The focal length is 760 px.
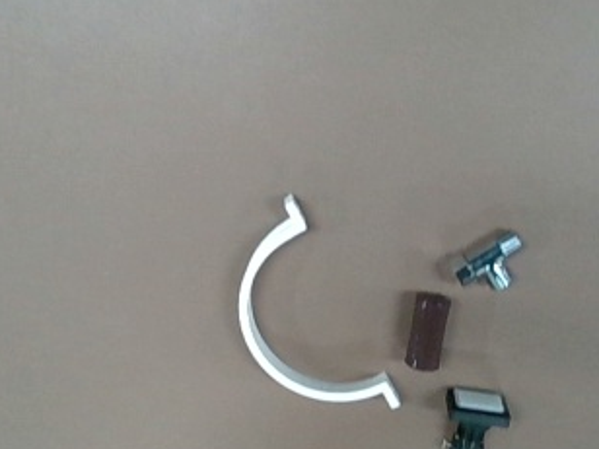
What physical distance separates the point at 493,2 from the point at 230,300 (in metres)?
0.32

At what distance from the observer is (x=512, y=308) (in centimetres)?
63.4

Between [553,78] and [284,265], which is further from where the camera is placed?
[284,265]

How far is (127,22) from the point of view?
602 millimetres

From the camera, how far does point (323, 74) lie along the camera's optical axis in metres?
0.60

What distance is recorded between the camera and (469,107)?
0.60 metres

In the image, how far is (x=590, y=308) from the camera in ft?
2.07

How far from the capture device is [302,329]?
2.127ft

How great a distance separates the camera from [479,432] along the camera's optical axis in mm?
641

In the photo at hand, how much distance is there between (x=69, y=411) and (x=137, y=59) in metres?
0.32

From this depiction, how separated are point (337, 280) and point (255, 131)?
14.2cm

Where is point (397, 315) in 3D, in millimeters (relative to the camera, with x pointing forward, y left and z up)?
(641, -84, -78)

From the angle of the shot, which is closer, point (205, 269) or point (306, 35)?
point (306, 35)

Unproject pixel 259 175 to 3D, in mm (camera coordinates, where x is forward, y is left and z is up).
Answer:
(622, 33, 40)

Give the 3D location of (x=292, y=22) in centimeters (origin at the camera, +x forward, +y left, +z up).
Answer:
(59.5, 0.5, 15.8)

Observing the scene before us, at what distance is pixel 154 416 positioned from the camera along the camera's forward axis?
0.67m

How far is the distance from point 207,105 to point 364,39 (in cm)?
13.6

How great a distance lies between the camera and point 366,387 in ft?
2.10

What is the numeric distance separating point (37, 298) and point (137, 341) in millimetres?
94

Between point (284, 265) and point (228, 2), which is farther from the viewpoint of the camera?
point (284, 265)
